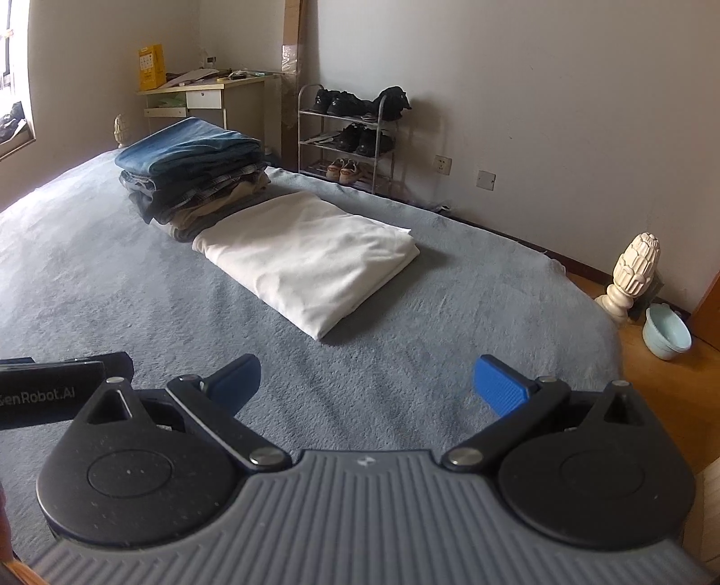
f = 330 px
The distance separating the folded white garment at pixel (311, 257) and the grey-blue bed at pixel (135, 288) is roughly 295 mm.
In this image, the depth of the spot at pixel (391, 350) is roughly 400 mm.
The depth at the folded white garment at pixel (311, 257) is 485 mm.
The camera is separated from the grey-blue bed at pixel (135, 288) by 442 mm.
